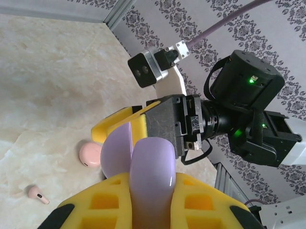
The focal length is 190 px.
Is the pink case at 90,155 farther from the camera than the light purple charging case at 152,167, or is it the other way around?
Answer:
I'd go with the pink case.
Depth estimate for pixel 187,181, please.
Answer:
That's 8.1 centimetres.
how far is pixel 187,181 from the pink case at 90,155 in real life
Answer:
Looks like 29.9 centimetres.
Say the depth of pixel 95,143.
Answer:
I'd estimate 37.0 centimetres.
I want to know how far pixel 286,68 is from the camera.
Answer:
Maybe 57.6 centimetres.
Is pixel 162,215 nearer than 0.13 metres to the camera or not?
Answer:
Yes.
